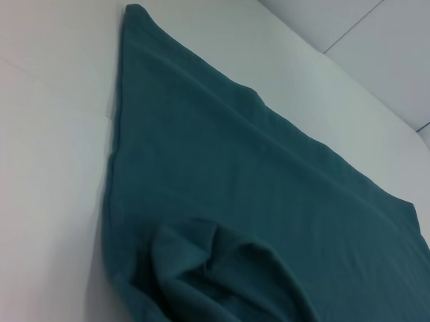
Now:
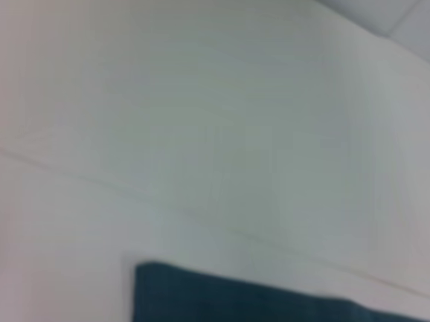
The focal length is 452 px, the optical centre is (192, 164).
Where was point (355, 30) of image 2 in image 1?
[302, 44]
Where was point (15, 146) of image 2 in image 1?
[19, 62]
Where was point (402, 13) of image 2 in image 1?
[342, 35]
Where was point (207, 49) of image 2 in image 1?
[183, 25]
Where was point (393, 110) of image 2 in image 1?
[333, 114]
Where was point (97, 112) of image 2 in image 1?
[91, 53]
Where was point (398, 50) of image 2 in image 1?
[335, 69]
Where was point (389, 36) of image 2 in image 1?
[328, 55]
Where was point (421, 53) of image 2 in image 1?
[353, 75]
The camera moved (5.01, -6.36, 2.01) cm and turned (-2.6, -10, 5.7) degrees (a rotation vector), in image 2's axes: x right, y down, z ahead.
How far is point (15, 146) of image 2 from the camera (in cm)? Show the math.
Match in image 1: (19, 62)
Lens distortion: small
With the camera's turn undone = (19, 62) rotated by (2.6, 10, -5.7) degrees = (94, 59)
Disparity in y = 59 - 146 = -87 px
Pixels from centre = 59 - 164 = -105 px
Depth = (focal length * move down - pixels from centre * move ahead) / disparity = (452 * (-6.36) - (-105) * 2.01) / (-87) = (-2874.72 - (-211.05)) / (-87) = -2663.67 / (-87) = 30.6 cm
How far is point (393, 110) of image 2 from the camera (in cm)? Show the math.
Match in image 1: (333, 114)
Lens distortion: small
With the camera's turn undone = (333, 114) rotated by (2.6, 10, -5.7) degrees = (419, 70)
Disparity in y = 70 - 110 = -40 px
Pixels from centre = 70 - 164 = -94 px
Depth = (focal length * move down - pixels from centre * move ahead) / disparity = (452 * (-6.36) - (-94) * 2.01) / (-40) = (-2874.72 - (-188.94)) / (-40) = -2685.78 / (-40) = 67.1 cm
